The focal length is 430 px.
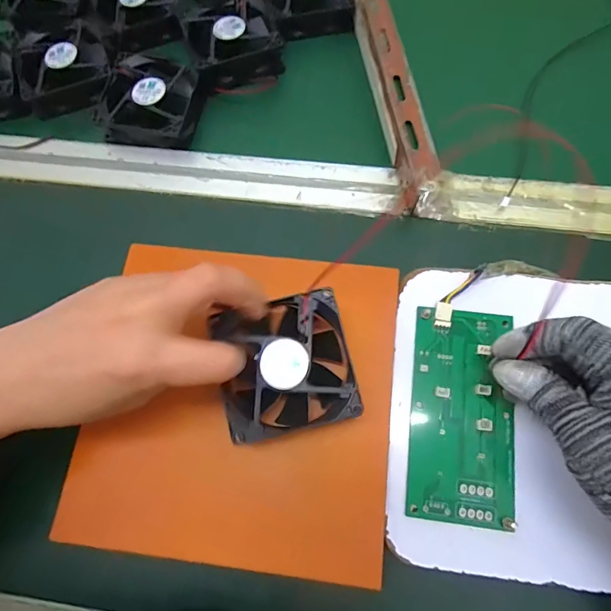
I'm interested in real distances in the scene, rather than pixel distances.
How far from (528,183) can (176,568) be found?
0.386 m

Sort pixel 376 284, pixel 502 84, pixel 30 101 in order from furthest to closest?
pixel 502 84
pixel 30 101
pixel 376 284

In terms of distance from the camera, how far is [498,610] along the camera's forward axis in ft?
0.995

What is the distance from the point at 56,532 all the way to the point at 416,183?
35.0 cm

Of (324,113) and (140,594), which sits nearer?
(140,594)

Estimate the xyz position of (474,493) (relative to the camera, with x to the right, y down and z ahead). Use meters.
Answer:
(0.104, 0.116, 0.263)

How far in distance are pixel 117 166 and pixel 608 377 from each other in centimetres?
38.6

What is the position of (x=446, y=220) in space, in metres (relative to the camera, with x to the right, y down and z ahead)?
(0.113, -0.068, 0.341)

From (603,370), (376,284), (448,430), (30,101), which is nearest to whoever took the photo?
(603,370)

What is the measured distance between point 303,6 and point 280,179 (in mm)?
176

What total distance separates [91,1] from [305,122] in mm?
231

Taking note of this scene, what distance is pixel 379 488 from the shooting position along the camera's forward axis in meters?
0.266

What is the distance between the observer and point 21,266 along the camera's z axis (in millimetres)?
560

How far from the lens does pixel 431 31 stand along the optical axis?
510mm

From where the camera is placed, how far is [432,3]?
492mm

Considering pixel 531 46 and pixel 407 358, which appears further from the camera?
pixel 531 46

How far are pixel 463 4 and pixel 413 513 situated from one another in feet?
1.769

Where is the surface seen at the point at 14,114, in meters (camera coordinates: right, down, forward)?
(-0.272, -0.179, 0.400)

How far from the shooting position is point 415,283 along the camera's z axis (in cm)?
30.8

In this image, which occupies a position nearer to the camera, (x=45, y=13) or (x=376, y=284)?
(x=376, y=284)

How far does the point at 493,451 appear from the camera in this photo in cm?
26.9

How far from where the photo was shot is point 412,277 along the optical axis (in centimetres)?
31.0

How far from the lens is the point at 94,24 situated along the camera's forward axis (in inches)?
15.86
